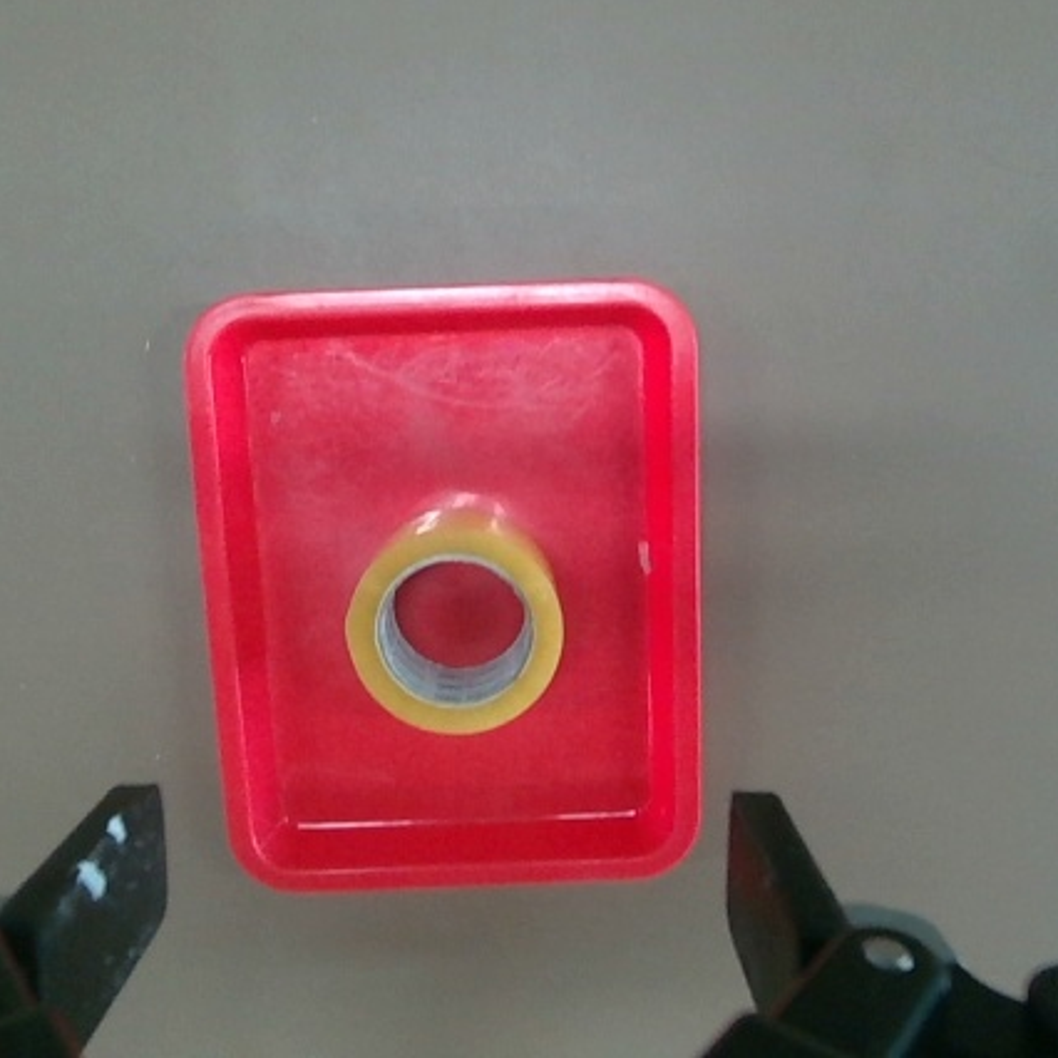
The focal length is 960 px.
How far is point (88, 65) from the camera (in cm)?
49.8
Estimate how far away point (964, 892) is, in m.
0.575
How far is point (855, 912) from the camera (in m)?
0.576
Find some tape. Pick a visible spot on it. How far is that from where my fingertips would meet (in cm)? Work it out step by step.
Where the fingertips would meet: at (457, 815), depth ≈ 16.4 cm
Tape: at (445, 699), depth ≈ 51.0 cm
Ahead = object depth - fingertip depth = 51.0 - 16.4 = 34.6 cm
Right of the fingertips ≈ -2.9 cm
Down from the fingertips ≈ 6.4 cm
Straight-line distance = sqrt(ahead^2 + right^2 + down^2) = sqrt(34.6^2 + (-2.9)^2 + 6.4^2) = 35.3 cm
